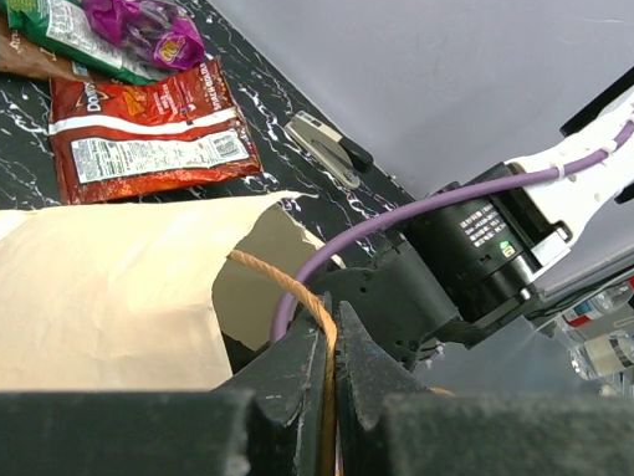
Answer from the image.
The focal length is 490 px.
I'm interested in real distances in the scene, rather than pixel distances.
What is the Euclidean distance between pixel (x=501, y=287) and pixel (x=292, y=402)? Round it. Answer: Roughly 21 cm.
Estimate how far from the lens pixel (x=184, y=129) is. Round it. Answer: Roughly 63 cm.
From the camera's viewpoint, is pixel (x=292, y=402) closer in than pixel (x=620, y=121)? Reply YES or NO. Answer: YES.
in the picture how much farther away pixel (x=565, y=55) is than pixel (x=501, y=287)
Round it. Answer: Roughly 42 cm.
Is the camera closer to pixel (x=126, y=152) than to pixel (x=552, y=385)? Reply YES or NO. Answer: YES.
How far is it from pixel (x=620, y=121) over to pixel (x=565, y=55)? Round it. Answer: Roughly 44 cm.
How far do you reckon pixel (x=552, y=385) is from pixel (x=126, y=152)? Round it. Answer: Roughly 76 cm.
